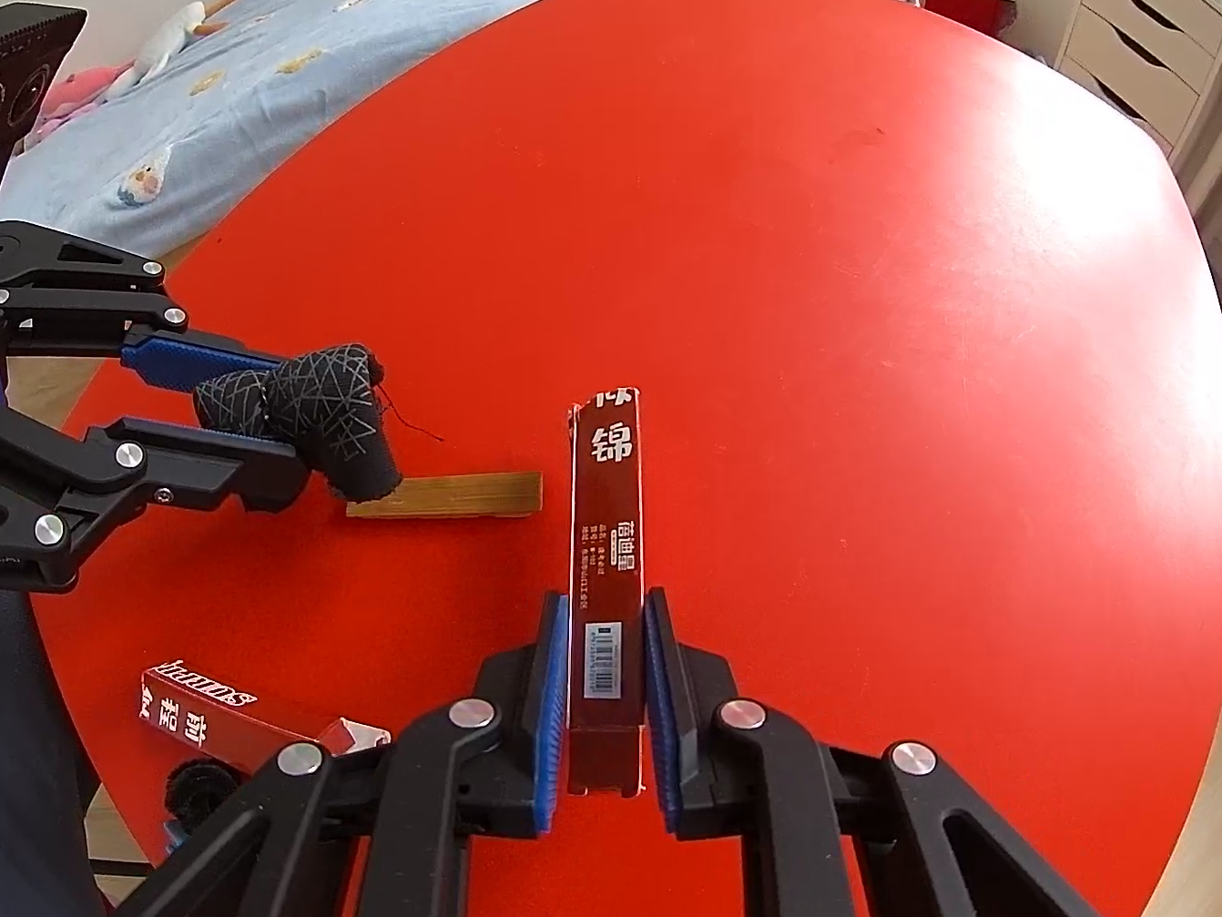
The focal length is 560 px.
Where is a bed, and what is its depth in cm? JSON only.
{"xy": [326, 26], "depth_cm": 56.3}
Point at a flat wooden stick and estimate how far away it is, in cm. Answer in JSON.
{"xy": [449, 497], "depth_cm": 15.4}
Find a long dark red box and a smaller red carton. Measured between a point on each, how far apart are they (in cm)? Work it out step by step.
Long dark red box: pixel (609, 517), depth ≈ 12.5 cm
Smaller red carton: pixel (212, 714), depth ≈ 12.3 cm
Gap in the image plane ≈ 12.9 cm
Depth gap = 12.5 - 12.3 = 0.2 cm
Straight-line distance = sqrt(gap in the image plane^2 + depth gap^2) = sqrt(12.9^2 + 0.2^2) = 12.9 cm
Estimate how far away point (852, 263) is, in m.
0.182
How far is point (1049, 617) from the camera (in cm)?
12.3
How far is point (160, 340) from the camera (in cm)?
11.9
